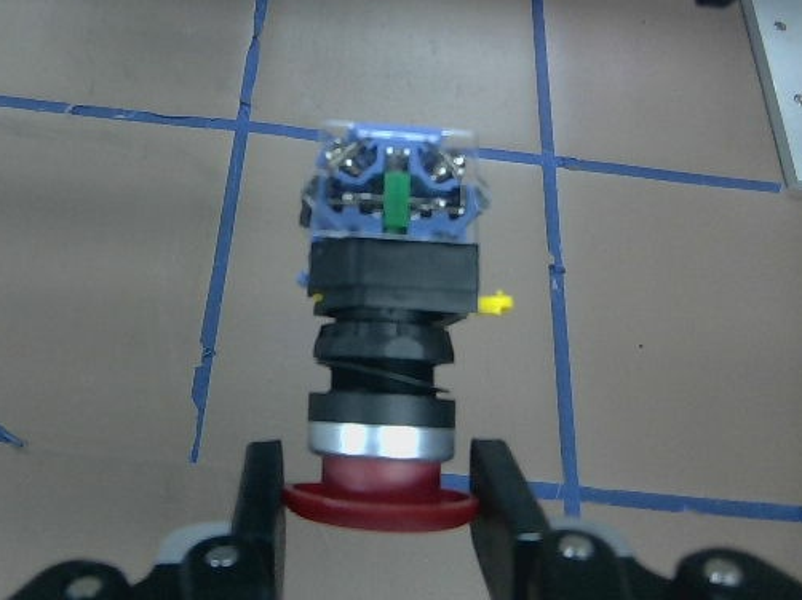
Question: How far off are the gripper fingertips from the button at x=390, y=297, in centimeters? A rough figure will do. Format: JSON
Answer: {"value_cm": 5}

